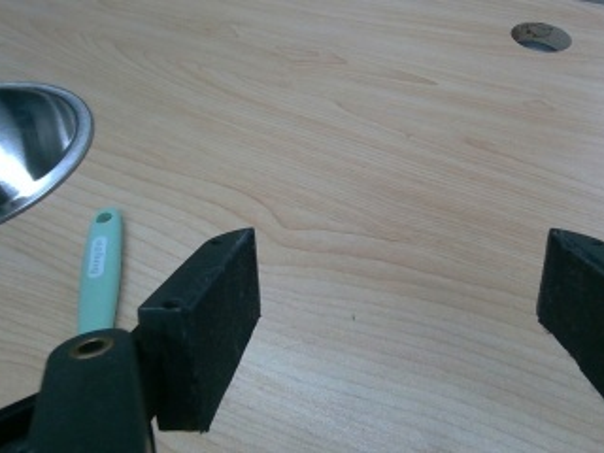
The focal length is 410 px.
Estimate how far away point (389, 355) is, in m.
0.17
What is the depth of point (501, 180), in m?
0.24
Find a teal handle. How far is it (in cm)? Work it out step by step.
Location: (100, 265)
Edge pixels: (82, 270), (120, 272)
Span in the image = √((120 − 82)² + (272 − 270)²) = 38 px
Physical span ≈ 1.7 cm
Distance from the camera = focal length × physical span ÷ span in the image = 410 × 1.7 ÷ 38 = 18.3 cm
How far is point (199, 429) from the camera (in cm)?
7.0
